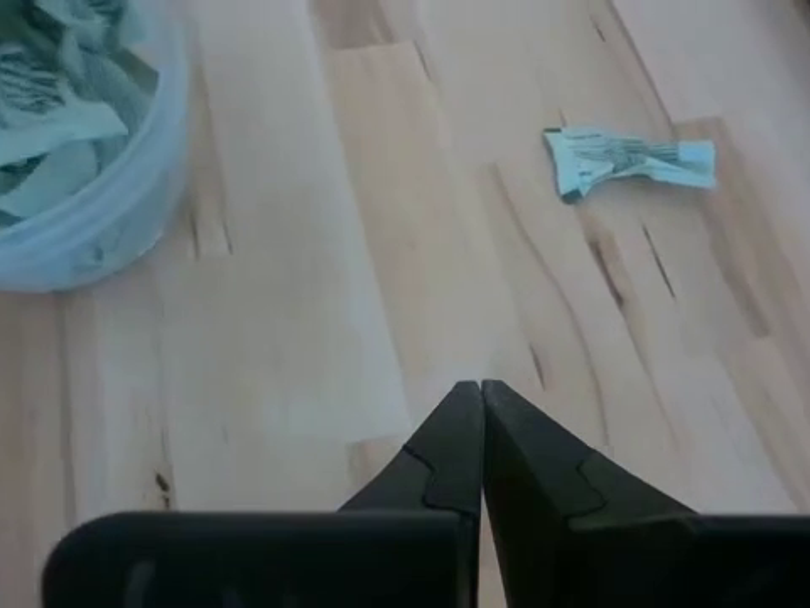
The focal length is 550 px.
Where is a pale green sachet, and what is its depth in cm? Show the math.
Location: (599, 157)
Edge pixels: (555, 166), (714, 150)
Span in the image = sqrt((714 - 555)**2 + (166 - 150)**2) = 160 px
True span ~ 5.8 cm
Depth = focal length * true span / span in the image = 550 * 5.8 / 160 = 19.9 cm
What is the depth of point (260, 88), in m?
0.202
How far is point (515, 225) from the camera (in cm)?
19.5
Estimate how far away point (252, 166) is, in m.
0.191
